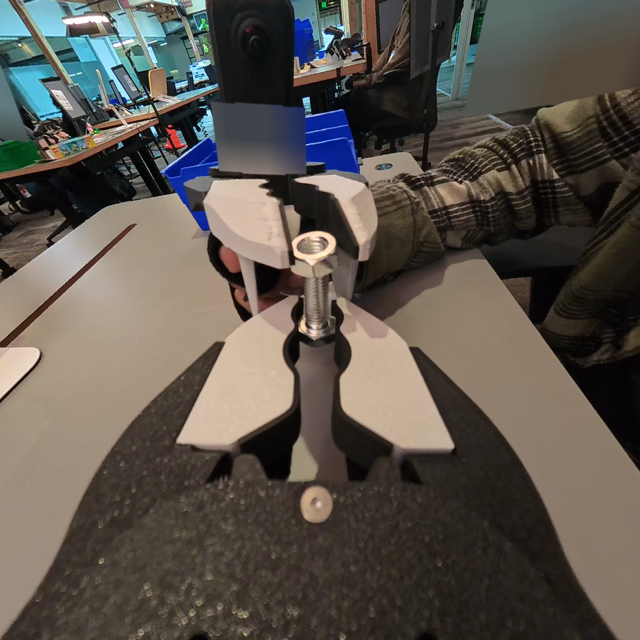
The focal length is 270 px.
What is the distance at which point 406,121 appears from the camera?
1.651 meters

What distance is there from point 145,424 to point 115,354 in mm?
287

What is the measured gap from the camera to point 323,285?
3.94 inches

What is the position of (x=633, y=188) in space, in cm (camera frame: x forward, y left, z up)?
(21.2, -24.8, 10.4)

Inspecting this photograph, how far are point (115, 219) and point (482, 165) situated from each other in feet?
2.361

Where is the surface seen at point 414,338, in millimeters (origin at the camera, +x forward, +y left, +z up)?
(239, -84, -16)

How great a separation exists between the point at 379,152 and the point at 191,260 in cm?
278.6

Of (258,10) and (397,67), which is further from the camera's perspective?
(397,67)

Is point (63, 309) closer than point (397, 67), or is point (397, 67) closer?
point (63, 309)

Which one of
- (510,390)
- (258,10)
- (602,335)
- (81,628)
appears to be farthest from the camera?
(602,335)

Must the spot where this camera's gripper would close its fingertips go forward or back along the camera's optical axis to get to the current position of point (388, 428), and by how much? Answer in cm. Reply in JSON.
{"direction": "back", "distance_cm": 7.6}

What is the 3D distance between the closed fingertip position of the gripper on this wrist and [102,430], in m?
0.227

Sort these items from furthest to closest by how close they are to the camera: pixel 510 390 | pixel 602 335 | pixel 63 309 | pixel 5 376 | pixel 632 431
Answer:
pixel 63 309
pixel 5 376
pixel 602 335
pixel 632 431
pixel 510 390

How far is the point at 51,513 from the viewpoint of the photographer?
18.7 centimetres

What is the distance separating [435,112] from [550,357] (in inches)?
76.65

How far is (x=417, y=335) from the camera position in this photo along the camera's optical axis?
240 millimetres

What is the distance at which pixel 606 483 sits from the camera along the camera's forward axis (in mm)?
148

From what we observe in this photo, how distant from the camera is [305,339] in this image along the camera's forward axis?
114 millimetres

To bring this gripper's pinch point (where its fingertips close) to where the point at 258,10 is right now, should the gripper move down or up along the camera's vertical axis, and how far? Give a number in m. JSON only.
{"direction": "up", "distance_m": 0.149}

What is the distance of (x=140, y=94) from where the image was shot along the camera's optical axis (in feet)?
10.318

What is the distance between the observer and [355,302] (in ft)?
0.935

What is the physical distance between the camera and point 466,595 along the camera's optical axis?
0.040 metres

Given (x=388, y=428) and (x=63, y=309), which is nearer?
(x=388, y=428)

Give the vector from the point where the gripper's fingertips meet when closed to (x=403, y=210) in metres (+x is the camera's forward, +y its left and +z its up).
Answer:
(0.118, -0.082, 0.097)

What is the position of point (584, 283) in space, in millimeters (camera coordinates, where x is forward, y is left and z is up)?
(259, -256, 35)

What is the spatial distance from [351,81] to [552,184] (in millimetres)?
1743

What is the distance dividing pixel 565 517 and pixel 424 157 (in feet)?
5.989
